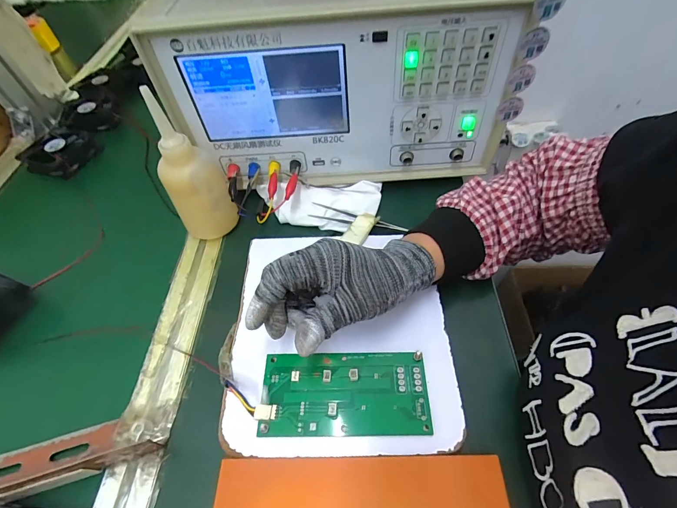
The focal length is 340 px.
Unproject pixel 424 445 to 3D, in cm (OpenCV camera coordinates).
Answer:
(6.5, 14.4, 25.4)

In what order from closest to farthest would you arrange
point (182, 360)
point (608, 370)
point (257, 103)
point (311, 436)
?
point (608, 370) < point (311, 436) < point (182, 360) < point (257, 103)

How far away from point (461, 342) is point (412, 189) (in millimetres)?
194

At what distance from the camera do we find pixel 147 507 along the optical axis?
0.849 feet

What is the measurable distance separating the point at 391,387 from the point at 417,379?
0.076 ft

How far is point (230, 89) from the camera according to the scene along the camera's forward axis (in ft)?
1.138

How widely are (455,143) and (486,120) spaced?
0.128ft

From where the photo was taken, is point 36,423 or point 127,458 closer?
point 127,458

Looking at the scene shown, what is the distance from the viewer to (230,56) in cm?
32.2

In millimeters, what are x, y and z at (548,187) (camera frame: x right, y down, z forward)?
(195, -62, 315)

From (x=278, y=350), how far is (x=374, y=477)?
0.124m

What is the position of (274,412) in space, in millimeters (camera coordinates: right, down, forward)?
(-50, 125, 269)

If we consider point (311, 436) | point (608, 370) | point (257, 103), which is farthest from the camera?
point (257, 103)

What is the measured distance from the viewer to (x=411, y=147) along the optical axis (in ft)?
1.309

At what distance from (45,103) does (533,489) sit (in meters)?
0.821

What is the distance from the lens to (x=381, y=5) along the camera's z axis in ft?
0.928

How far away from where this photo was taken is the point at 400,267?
27.9cm

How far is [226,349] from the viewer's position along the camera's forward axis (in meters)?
0.310

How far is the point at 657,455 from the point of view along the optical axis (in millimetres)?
166

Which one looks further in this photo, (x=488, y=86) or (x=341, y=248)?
(x=488, y=86)

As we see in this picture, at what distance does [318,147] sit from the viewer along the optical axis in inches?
15.74

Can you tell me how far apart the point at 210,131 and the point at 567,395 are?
1.317 ft

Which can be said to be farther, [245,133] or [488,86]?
[245,133]
